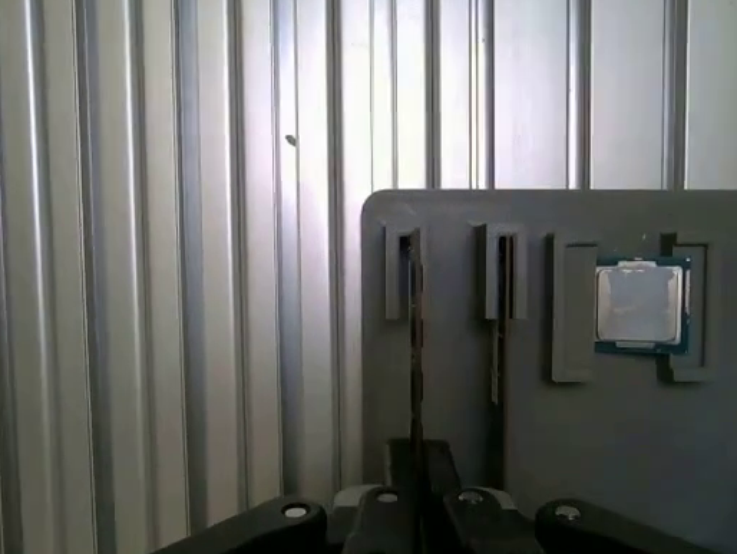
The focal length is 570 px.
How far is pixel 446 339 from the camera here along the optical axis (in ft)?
0.730

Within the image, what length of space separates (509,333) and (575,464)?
0.199ft

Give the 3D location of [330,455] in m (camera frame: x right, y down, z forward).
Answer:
(-0.016, 0.074, 0.233)

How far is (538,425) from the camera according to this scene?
0.224 meters

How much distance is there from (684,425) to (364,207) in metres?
0.156

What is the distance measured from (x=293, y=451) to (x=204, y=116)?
0.464ft

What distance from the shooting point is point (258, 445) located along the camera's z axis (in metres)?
0.233

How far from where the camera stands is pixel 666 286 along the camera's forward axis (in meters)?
0.212

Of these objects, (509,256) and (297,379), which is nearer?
(509,256)

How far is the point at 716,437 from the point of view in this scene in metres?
0.223

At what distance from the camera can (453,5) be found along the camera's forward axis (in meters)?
0.230

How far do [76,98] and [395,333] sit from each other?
0.160 meters

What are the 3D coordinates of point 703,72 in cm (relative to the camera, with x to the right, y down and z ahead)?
(13.6, -8.3, 22.9)

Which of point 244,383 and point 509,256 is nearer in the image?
point 509,256

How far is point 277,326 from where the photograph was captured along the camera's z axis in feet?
0.763

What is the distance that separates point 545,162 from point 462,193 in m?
0.038

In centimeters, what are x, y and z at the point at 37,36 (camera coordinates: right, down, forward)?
(-13.3, -9.6, 23.2)

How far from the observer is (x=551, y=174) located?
0.230 m

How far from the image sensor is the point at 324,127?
9.11 inches

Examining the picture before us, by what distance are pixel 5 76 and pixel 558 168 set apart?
0.744 feet

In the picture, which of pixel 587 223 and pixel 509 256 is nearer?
pixel 509 256
